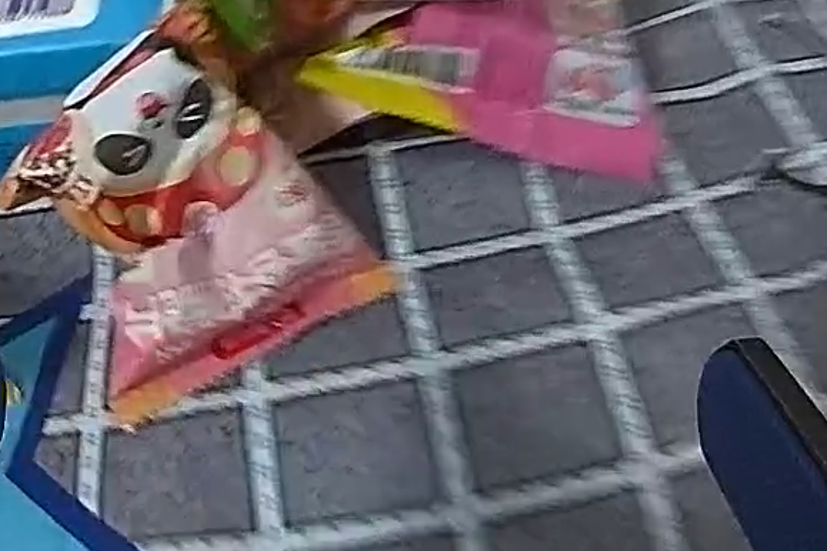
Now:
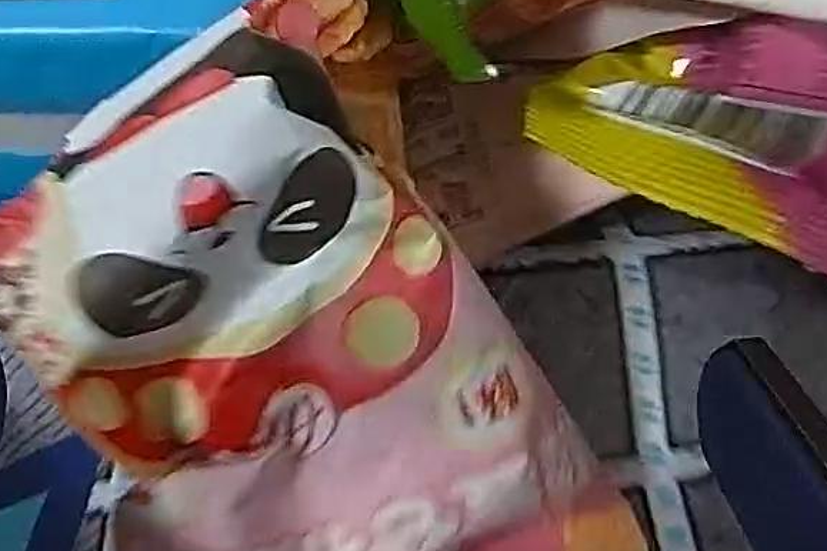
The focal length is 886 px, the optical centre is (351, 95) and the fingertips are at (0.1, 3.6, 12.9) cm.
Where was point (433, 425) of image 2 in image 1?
[267, 209]
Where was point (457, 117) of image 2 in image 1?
[279, 86]
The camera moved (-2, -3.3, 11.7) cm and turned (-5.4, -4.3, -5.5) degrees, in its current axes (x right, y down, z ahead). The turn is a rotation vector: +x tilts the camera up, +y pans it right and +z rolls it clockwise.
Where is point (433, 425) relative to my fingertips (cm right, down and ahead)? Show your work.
Same point in image 1: (267, 209)
Lens distortion: large, but it has little effect on this depth
Corrected for the turn = (267, 209) rotated by (5.4, 4.3, 5.5) degrees = (328, 119)
Parallax in y = 119 - 425 = -306 px
Pixels from centre = 119 - 95 = 24 px
Depth = (focal length * move down - pixels from centre * move ahead) / parallax = (886 * (-3.3) - 24 * 11.7) / (-306) = (-2923.8 - 280.8) / (-306) = -3204.6 / (-306) = 10.5 cm
Right of the camera: about 1.0 cm
Down from the camera: about 4.1 cm
Offset = (right, down, depth) - fingertips = (1.0, 4.1, 10.5) - (0.1, 3.6, 12.9) = (0.9, 0.5, -2.4) cm
Between the fingers? yes
